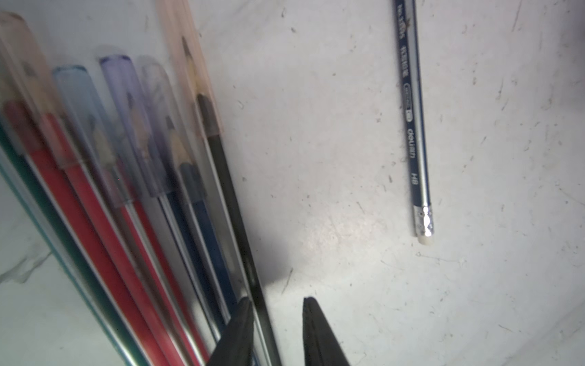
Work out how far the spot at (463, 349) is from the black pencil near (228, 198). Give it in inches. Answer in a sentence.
The 3D distance between the spot at (463, 349) and the black pencil near (228, 198) comes to 6.6 in.
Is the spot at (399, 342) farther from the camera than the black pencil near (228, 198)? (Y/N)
Y.
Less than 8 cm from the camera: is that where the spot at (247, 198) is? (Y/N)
N.
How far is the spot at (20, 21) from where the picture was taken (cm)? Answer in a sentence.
The camera is separated from the spot at (20, 21) by 7.2 cm.
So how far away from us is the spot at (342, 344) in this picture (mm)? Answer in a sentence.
The camera is separated from the spot at (342, 344) by 128 mm.
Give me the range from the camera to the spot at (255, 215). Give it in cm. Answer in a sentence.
The estimated depth of the spot at (255, 215) from the camera is 10.3 cm.
